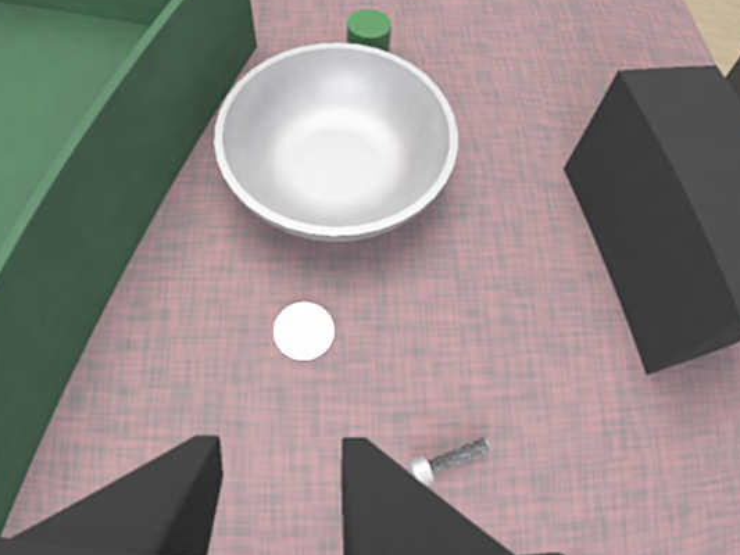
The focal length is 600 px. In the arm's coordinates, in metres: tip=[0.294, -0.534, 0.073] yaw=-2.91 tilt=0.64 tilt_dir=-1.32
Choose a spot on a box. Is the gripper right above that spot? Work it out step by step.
Box: pixel (690, 214)
Spot straight below the gripper: (299, 482)
Error right in the picture ≈ 0.134 m
Error up in the picture ≈ 0.076 m
Picture right, in the arm's axes = (cos(yaw), sin(yaw)) = (cos(-2.91), sin(-2.91)) = (-0.973, -0.230)
Picture up, in the arm's axes = (-sin(yaw), cos(yaw)) = (0.230, -0.973)
Move = error right * picture right + error up * picture up = 0.134 * (-0.973, -0.230) + 0.076 * (0.230, -0.973) = (-0.113, -0.105) m
Target = tip + move = (0.294, -0.534) + (-0.113, -0.105) = (0.181, -0.639) m
Length of the move = sqrt((-0.113)^2 + (-0.105)^2) = 0.154 m
Lined up (within 0.02 m)? 0.154 >= 0.02, so no
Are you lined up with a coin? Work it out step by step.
Coin: pixel (303, 332)
Spot straight below the gripper: (299, 482)
Error right in the picture ≈ 0.001 m
Error up in the picture ≈ 0.057 m
Picture right, in the arm's axes = (cos(yaw), sin(yaw)) = (cos(-2.91), sin(-2.91)) = (-0.973, -0.230)
Picture up, in the arm's axes = (-sin(yaw), cos(yaw)) = (0.230, -0.973)
Move = error right * picture right + error up * picture up = 0.001 * (-0.973, -0.230) + 0.057 * (0.230, -0.973) = (0.012, -0.056) m
Target = tip + move = (0.294, -0.534) + (0.012, -0.056) = (0.306, -0.590) m
Length of the move = sqrt(0.012^2 + (-0.056)^2) = 0.057 m
Lined up (within 0.02 m)? 0.057 >= 0.02, so no
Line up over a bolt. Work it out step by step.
Bolt: pixel (444, 459)
Spot straight below the gripper: (299, 482)
Error right in the picture ≈ 0.052 m
Error up in the picture ≈ 0.007 m
Picture right, in the arm's axes = (cos(yaw), sin(yaw)) = (cos(-2.91), sin(-2.91)) = (-0.973, -0.230)
Picture up, in the arm's axes = (-sin(yaw), cos(yaw)) = (0.230, -0.973)
Move = error right * picture right + error up * picture up = 0.052 * (-0.973, -0.230) + 0.007 * (0.230, -0.973) = (-0.049, -0.019) m
Target = tip + move = (0.294, -0.534) + (-0.049, -0.019) = (0.245, -0.553) m
Length of the move = sqrt((-0.049)^2 + (-0.019)^2) = 0.053 m
Already lined up (within 0.02 m)? 0.053 >= 0.02, so no
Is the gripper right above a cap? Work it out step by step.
Cap: pixel (370, 29)
Spot straight below the gripper: (299, 482)
Error right in the picture ≈ 0.030 m
Error up in the picture ≈ 0.197 m
Picture right, in the arm's axes = (cos(yaw), sin(yaw)) = (cos(-2.91), sin(-2.91)) = (-0.973, -0.230)
Picture up, in the arm's axes = (-sin(yaw), cos(yaw)) = (0.230, -0.973)
Move = error right * picture right + error up * picture up = 0.030 * (-0.973, -0.230) + 0.197 * (0.230, -0.973) = (0.016, -0.199) m
Target = tip + move = (0.294, -0.534) + (0.016, -0.199) = (0.310, -0.733) m
Length of the move = sqrt(0.016^2 + (-0.199)^2) = 0.200 m
Lined up (within 0.02 m)? 0.200 >= 0.02, so no
